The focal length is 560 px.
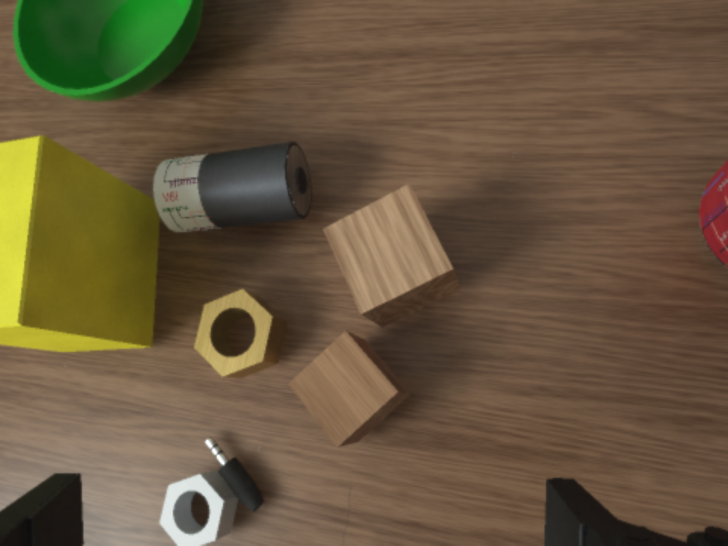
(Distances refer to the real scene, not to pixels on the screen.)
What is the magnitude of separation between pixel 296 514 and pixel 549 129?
0.189 metres

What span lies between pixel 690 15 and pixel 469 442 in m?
0.193

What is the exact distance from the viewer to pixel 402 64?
0.852ft

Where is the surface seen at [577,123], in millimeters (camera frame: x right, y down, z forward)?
(87, -61, 234)

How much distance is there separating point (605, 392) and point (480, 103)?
129mm

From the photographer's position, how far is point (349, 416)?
20.0 centimetres

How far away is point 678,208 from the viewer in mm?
217

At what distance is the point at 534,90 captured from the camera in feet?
0.793

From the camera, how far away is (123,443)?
0.251 metres

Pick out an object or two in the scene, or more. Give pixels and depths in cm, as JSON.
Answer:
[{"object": "bowl", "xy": [103, 44], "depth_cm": 30.2}, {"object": "cube", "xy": [392, 258], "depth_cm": 20.2}, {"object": "nut", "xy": [220, 329], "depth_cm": 24.3}, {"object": "block", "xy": [349, 389], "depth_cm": 20.2}, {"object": "plug", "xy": [237, 478], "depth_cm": 22.6}, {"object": "battery", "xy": [234, 188], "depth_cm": 23.0}]

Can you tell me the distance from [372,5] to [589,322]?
0.177 meters

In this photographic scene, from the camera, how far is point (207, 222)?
0.242 m

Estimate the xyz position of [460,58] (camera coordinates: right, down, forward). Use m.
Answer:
(0.043, -0.096, 0.253)

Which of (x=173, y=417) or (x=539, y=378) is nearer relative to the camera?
(x=539, y=378)

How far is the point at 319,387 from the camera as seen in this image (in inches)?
8.07

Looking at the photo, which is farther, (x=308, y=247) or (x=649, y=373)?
(x=308, y=247)

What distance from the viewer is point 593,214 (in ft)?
0.736
